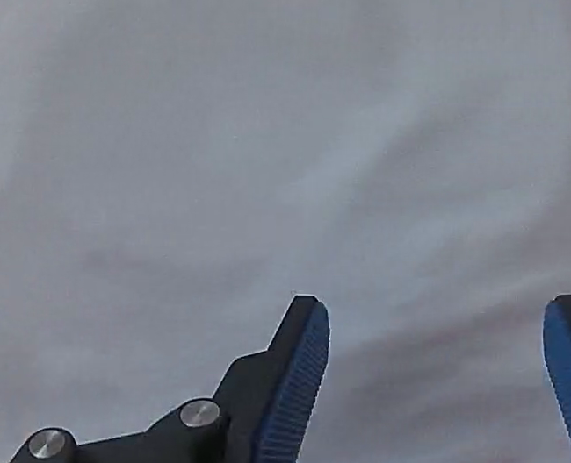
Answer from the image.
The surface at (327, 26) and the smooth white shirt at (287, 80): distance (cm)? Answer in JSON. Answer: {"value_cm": 3.5}
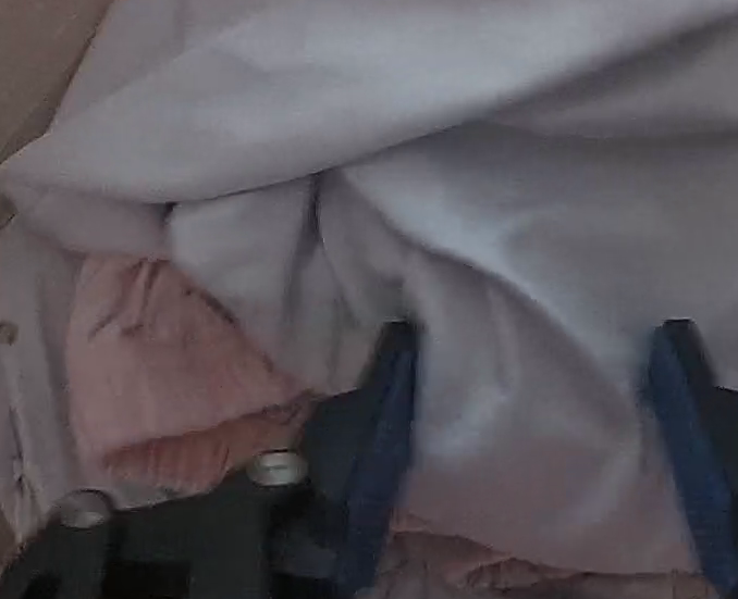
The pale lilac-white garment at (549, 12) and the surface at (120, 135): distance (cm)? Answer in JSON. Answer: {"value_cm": 9.0}
